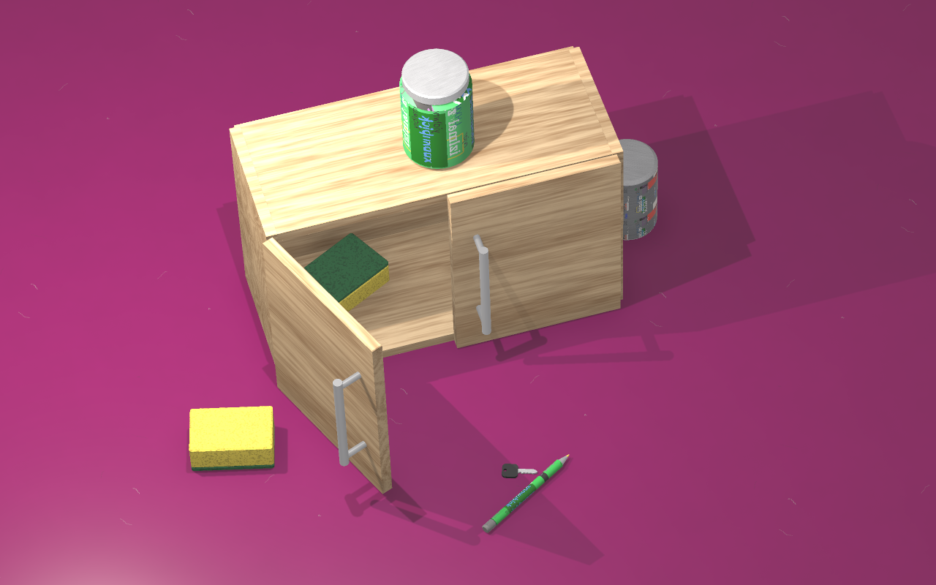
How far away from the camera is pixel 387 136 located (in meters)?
4.70

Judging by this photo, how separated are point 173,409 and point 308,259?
0.26 meters

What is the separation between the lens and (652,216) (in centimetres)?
492.9

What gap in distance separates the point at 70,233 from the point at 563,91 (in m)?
0.66

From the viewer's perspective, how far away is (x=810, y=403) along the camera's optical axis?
4779 millimetres

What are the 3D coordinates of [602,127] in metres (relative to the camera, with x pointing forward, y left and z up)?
(4.700, -0.155, 0.191)

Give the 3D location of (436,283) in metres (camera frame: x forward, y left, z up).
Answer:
(4.892, 0.037, 0.011)

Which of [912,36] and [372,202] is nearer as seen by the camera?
[372,202]

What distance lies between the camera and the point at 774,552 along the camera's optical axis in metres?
4.64

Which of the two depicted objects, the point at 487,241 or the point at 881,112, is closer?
the point at 487,241

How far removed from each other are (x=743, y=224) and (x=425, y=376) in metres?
0.45

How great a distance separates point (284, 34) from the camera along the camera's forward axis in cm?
517.5

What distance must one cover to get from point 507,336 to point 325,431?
0.26m

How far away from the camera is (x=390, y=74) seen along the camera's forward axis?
5.12 m

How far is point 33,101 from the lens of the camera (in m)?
5.11

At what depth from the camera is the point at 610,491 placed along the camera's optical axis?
470.5cm
